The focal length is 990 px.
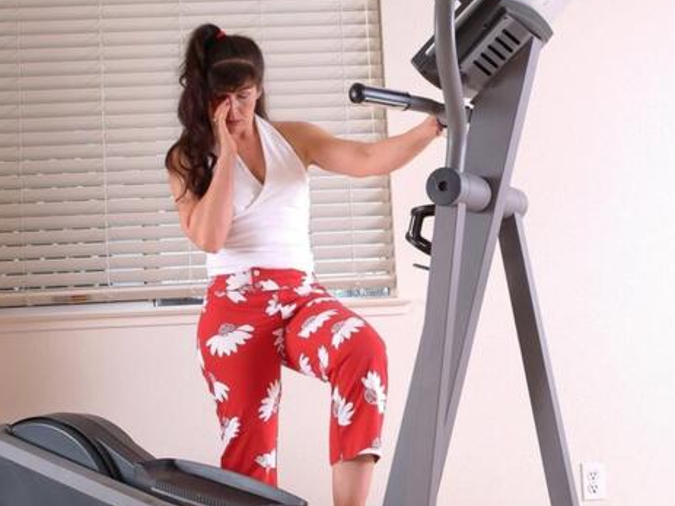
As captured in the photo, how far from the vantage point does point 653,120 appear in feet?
10.5

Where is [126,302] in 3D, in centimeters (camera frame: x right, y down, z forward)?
(-65, 15, 302)

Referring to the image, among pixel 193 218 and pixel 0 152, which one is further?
pixel 0 152

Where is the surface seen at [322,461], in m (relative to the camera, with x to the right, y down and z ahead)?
(-0.04, 0.63, 2.97)

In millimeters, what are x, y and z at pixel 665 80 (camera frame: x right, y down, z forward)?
(1064, -558, 3203)

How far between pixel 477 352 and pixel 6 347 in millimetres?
1413

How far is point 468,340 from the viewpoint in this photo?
1.62 m

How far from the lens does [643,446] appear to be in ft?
10.1

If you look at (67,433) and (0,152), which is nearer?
(67,433)

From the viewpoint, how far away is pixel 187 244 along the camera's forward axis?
9.94 feet

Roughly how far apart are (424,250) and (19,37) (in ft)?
6.11

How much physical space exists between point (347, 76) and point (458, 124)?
1568mm

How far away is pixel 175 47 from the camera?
10.1 ft

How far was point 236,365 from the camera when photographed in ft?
6.86

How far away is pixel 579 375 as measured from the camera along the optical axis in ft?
10.1

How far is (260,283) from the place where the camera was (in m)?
2.15

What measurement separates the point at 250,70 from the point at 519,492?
159 centimetres

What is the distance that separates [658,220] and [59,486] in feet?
6.70

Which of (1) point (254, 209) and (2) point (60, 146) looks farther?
(2) point (60, 146)

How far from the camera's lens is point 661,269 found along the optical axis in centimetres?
315

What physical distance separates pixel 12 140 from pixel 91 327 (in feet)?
2.06
